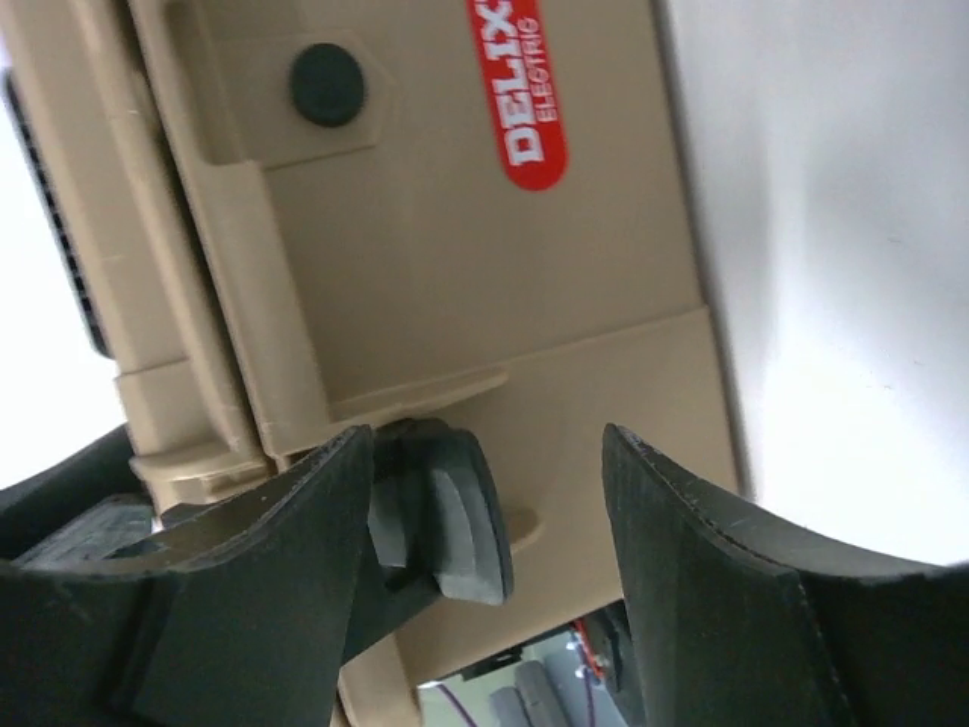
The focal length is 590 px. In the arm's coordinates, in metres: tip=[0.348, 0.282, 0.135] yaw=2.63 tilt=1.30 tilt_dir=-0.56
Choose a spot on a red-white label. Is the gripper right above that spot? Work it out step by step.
Red-white label: pixel (533, 127)
Spot straight below the gripper: (850, 349)
Offset right in the picture ~ -0.107 m
Offset up in the picture ~ 0.024 m
Picture right, in the arm's axes = (cos(yaw), sin(yaw)) = (cos(2.63), sin(2.63)) = (-0.872, 0.490)
Picture up, in the arm's axes = (-sin(yaw), cos(yaw)) = (-0.490, -0.872)
Move = offset right * picture right + offset up * picture up = -0.107 * (-0.872, 0.490) + 0.024 * (-0.490, -0.872) = (0.082, -0.073) m
New position = tip + move = (0.348, 0.282) + (0.082, -0.073) = (0.430, 0.209) m
Distance to move = sqrt(0.082**2 + (-0.073)**2) = 0.110 m
Lined up (within 0.02 m)? 0.110 >= 0.02, so no
